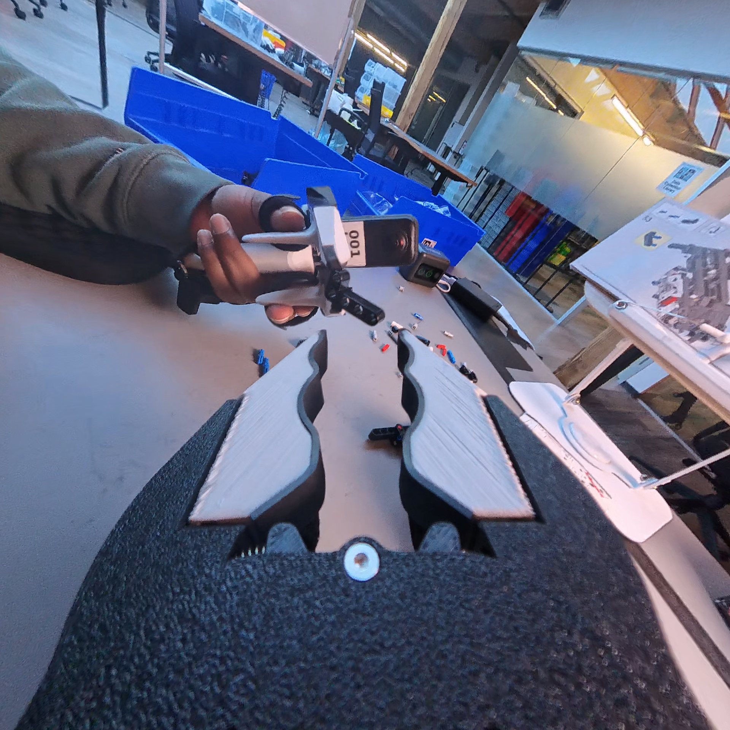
Input: Give the depth of the spot at (x=227, y=86) relative to the camera. Round it.
Output: 241 cm
Input: Camera-to-spot at (x=189, y=33) range? Round it.
Output: 214 cm
Input: From the camera's viewpoint, is the spot at (x=551, y=297) closer in than the spot at (x=252, y=502)?
Output: No
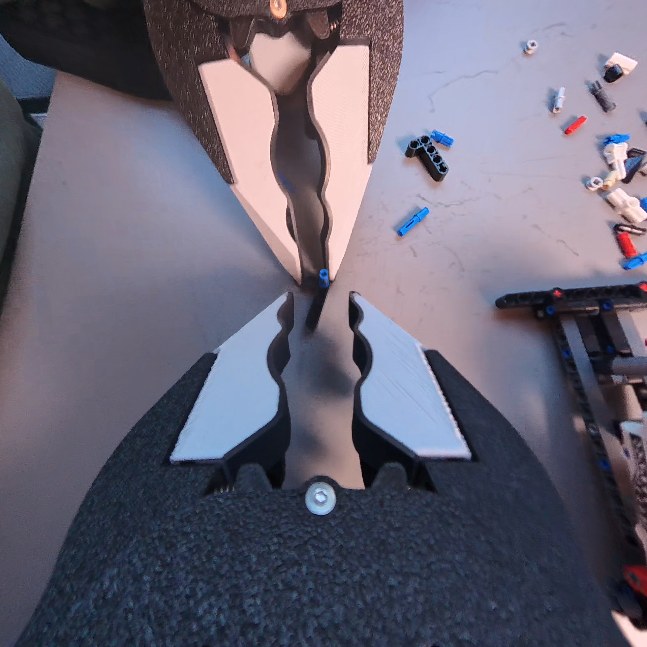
Input: Give the depth of the spot at (x=555, y=3) relative to the camera. Round it.
Output: 21 cm
Input: Camera-to-spot at (x=479, y=106) range? Round it.
Output: 19 cm
Input: From the camera's viewpoint, is the spot at (x=378, y=328) closer in than the spot at (x=333, y=471)?
Output: Yes
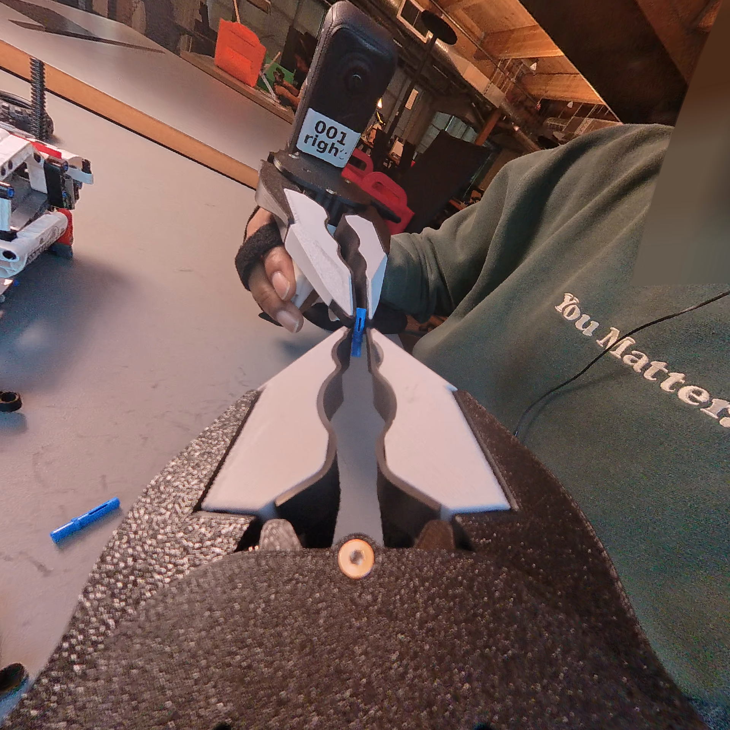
Input: Give the depth of the spot at (x=442, y=312) relative to the camera. Round it.
Output: 47 cm
Input: Camera-to-spot at (x=521, y=380) range? Round it.
Output: 26 cm
Input: From the camera's viewpoint, is the spot at (x=137, y=414) closer in than the spot at (x=112, y=45)?
Output: Yes
